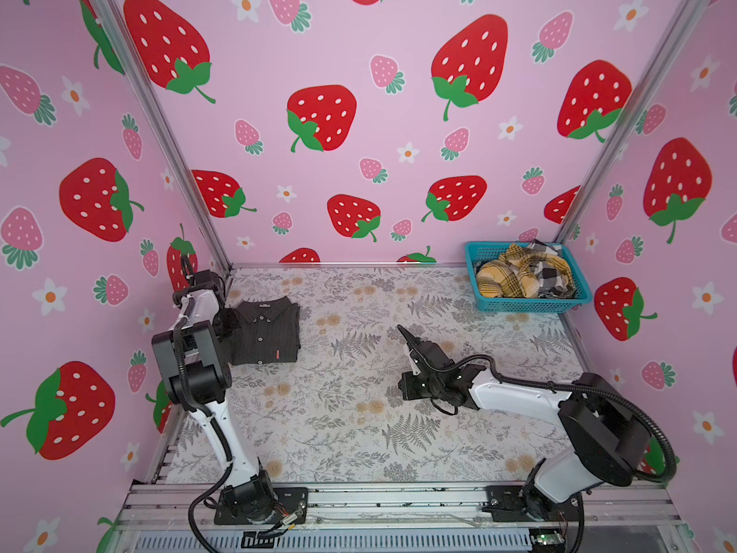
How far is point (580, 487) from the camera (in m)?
0.56
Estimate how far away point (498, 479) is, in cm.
79.3
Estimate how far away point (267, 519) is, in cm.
72.5
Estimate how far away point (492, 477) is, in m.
0.80
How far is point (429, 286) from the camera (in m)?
1.18
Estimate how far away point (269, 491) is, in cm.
68.0
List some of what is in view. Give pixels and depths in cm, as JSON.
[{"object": "aluminium rail frame", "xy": [170, 518], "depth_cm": 73.6}, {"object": "yellow plaid shirt", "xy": [515, 273], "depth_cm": 108.0}, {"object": "teal plastic basket", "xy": [476, 252], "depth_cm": 117.5}]
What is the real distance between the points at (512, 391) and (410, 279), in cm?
68.3
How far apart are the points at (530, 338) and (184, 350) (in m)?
0.94
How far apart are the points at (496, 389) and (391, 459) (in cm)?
37.3
